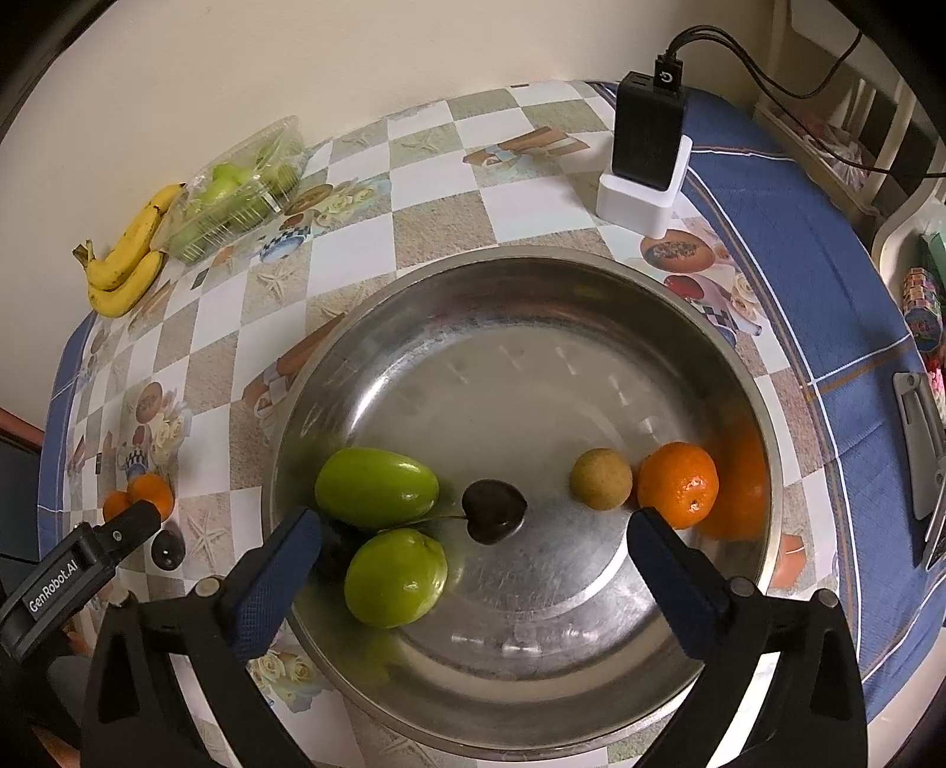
[request] Coming at the orange at pixel (x=678, y=481) from the same side as the dark fruit at pixel (x=494, y=505): is that the right or left in the camera image?
[reply] left
[request] In a left-right flipped copy of this picture, which side would the orange at pixel (x=678, y=481) be on relative to the dark fruit at pixel (x=494, y=505), left or right?
[reply] left
